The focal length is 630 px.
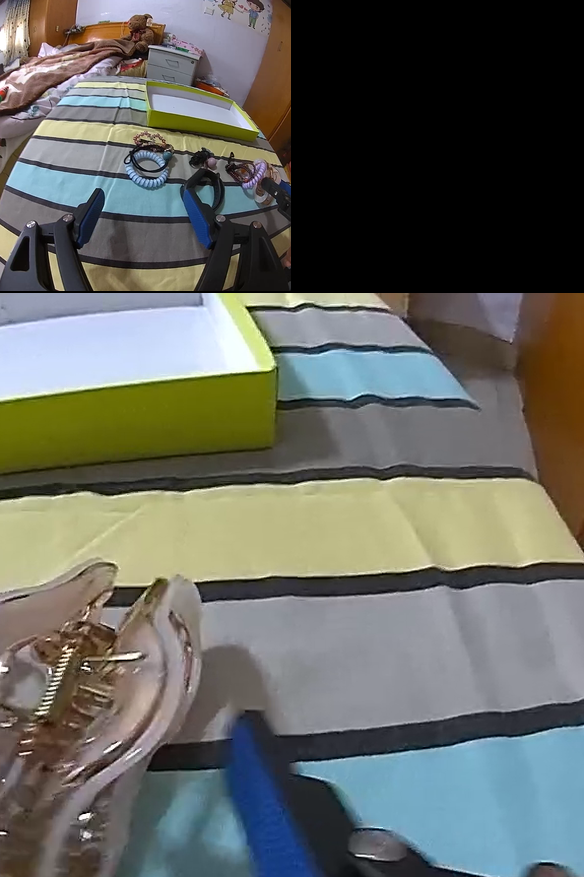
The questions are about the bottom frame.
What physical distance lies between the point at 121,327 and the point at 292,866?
0.948ft

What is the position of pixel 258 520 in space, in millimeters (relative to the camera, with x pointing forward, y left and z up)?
(205, 11, 21)

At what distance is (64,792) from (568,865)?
4.85 inches

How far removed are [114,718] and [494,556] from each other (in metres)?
0.14

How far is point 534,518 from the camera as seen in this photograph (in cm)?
22.3

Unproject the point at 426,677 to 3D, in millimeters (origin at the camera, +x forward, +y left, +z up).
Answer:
(171, -38, -25)

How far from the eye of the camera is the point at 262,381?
0.702 feet

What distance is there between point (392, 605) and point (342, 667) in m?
0.03

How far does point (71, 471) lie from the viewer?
0.703ft

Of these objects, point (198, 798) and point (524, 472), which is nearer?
point (198, 798)

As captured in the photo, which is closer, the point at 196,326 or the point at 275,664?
the point at 275,664

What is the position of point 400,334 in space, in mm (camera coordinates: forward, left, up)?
(318, -66, 131)

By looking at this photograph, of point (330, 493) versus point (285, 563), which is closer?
point (285, 563)

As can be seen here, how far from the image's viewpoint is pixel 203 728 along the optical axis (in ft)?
0.50

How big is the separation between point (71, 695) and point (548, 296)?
1216 millimetres

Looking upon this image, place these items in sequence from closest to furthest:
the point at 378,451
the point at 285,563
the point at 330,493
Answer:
the point at 285,563 < the point at 330,493 < the point at 378,451

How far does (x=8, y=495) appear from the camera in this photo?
0.20 m

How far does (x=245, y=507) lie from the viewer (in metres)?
0.21

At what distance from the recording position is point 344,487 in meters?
0.22

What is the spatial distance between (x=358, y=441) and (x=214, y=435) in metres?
0.06

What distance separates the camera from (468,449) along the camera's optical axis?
0.25 meters

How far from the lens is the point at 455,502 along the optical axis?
0.22 meters

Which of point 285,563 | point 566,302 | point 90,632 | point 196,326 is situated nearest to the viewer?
point 90,632
